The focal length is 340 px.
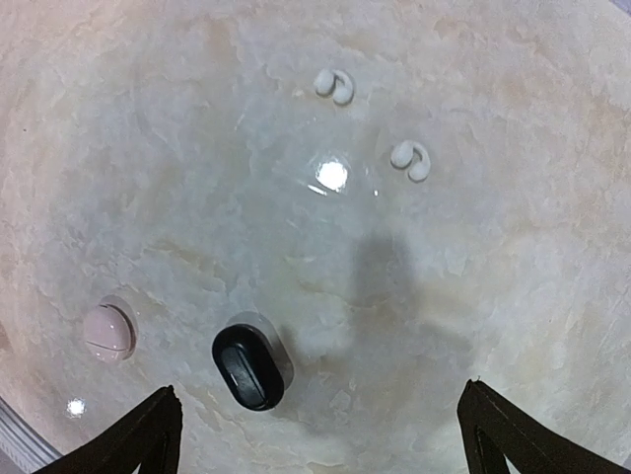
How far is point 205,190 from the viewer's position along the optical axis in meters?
0.233

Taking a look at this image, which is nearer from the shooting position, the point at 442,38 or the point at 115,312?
the point at 442,38

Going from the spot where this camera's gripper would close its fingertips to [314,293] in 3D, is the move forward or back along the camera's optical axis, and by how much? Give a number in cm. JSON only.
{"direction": "forward", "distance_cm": 13.5}

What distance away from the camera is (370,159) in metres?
0.219

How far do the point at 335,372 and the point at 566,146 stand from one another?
24.5cm

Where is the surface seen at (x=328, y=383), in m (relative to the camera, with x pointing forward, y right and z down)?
(0.231, 0.009, 0.108)

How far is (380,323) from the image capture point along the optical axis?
224 mm

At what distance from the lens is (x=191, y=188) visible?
0.767 ft

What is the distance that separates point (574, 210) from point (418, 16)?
189mm

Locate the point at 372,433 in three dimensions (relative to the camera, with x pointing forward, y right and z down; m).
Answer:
(0.229, 0.043, 0.153)

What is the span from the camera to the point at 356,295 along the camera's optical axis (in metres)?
0.225

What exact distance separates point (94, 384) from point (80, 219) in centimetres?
16.0

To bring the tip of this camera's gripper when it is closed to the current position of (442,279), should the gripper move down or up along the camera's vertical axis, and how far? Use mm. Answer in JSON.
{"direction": "up", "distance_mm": 23}

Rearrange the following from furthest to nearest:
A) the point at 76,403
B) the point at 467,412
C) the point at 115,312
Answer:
the point at 76,403, the point at 115,312, the point at 467,412

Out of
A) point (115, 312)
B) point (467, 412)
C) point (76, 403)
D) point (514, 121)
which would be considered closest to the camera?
point (467, 412)

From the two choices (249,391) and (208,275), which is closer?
(249,391)

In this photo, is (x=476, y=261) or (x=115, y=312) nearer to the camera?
(x=476, y=261)

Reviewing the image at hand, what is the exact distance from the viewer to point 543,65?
200 millimetres

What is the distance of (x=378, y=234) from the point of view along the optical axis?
0.727ft

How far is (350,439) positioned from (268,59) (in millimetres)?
296

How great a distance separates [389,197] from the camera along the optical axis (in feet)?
0.720

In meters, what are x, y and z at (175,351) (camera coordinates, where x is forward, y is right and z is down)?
(0.243, -0.114, 0.092)

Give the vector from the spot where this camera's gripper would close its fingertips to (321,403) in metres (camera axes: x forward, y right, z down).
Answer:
(0.139, 0.002, 0.073)

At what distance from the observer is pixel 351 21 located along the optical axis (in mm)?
215

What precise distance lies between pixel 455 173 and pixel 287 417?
21.9 cm

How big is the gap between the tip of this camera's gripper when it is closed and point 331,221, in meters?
0.145

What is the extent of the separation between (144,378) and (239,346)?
11.5 cm
